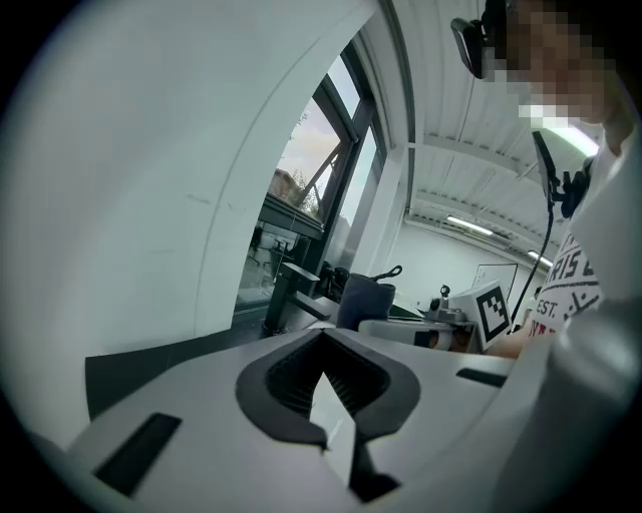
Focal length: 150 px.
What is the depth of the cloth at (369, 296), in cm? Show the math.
Physical size ≈ 5.7 cm
Endpoints: (344, 289), (392, 303)
Apparent size = √((392 − 344)² + (303 − 289)²) = 50 px
Distance = focal length × physical size ÷ apparent size = 150 × 5.7 ÷ 50 = 17.1 cm
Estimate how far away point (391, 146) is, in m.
1.699
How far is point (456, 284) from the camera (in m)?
3.397
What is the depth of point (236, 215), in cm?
27.9
